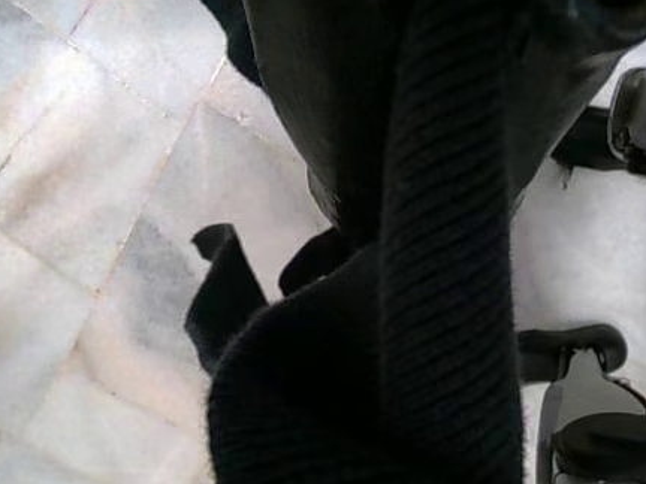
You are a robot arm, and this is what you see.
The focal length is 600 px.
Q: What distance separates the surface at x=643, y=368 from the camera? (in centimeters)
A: ~70.0cm
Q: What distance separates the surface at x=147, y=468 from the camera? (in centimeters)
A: ~83.9cm
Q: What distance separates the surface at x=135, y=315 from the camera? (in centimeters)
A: ~81.5cm
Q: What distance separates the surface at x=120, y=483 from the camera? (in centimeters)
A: ~84.9cm
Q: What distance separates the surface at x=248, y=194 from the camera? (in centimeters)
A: ~77.1cm
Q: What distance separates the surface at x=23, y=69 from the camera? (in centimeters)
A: ~80.4cm
